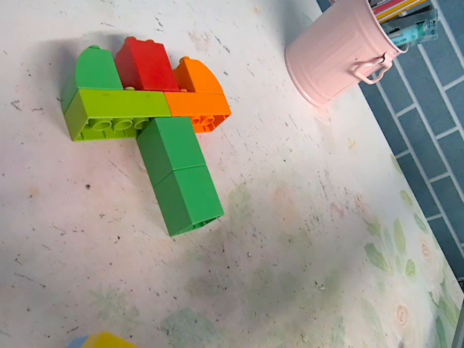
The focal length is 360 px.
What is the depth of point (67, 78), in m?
0.26
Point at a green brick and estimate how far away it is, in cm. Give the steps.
Pixel: (188, 195)
Edge pixels: (177, 170), (198, 227)
Size in the image = sqrt((198 - 177)^2 + (227 - 170)^2) = 61 px
True size: about 4.1 cm
Distance from the camera = focal length * true size / size in the image = 360 * 4.1 / 61 = 24.2 cm
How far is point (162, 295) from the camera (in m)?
0.26
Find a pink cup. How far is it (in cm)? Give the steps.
Pixel: (344, 48)
Edge pixels: (291, 77), (378, 23)
Size in the image = sqrt((378 - 291)^2 + (77 - 23)^2) = 102 px
True size: about 11.4 cm
Distance from the camera = focal length * true size / size in the image = 360 * 11.4 / 102 = 40.2 cm
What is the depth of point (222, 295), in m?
0.29
